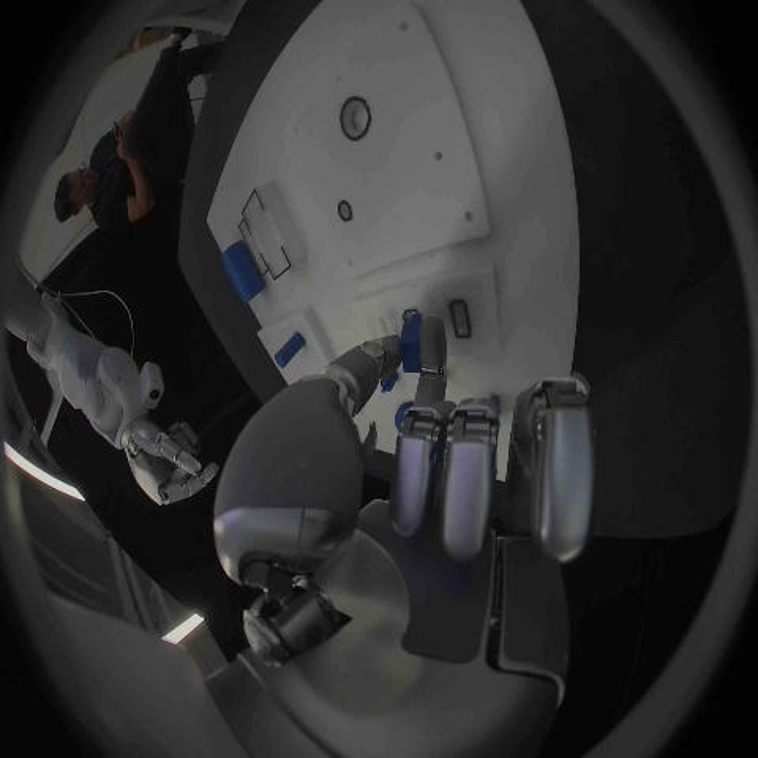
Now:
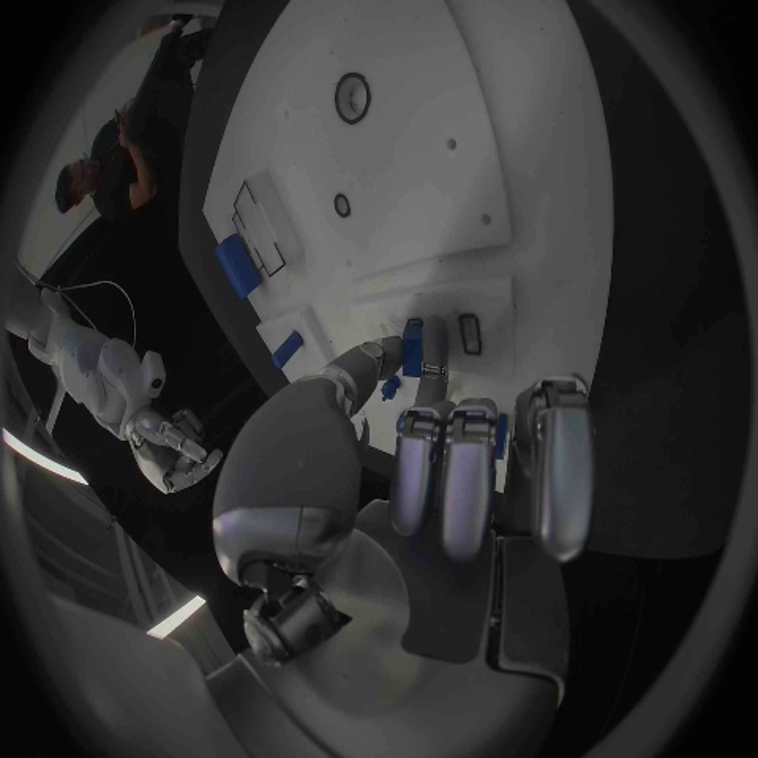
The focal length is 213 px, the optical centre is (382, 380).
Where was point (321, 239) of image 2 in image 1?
[324, 242]
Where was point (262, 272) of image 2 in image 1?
[267, 276]
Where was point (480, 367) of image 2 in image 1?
[471, 349]
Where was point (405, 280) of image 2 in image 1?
[401, 275]
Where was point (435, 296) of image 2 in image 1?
[427, 286]
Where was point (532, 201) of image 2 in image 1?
[507, 198]
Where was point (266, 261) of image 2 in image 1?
[271, 265]
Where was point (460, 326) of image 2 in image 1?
[451, 312]
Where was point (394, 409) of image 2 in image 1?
[392, 401]
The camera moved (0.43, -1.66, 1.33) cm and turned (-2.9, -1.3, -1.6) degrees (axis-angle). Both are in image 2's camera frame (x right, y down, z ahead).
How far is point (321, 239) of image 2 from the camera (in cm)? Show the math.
In image 1: (324, 242)
Lens distortion: too large to triangulate
Depth ≈ 14.9 cm
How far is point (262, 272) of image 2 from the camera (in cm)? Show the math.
In image 1: (267, 276)
Lens distortion: too large to triangulate
Depth ≈ 22.1 cm
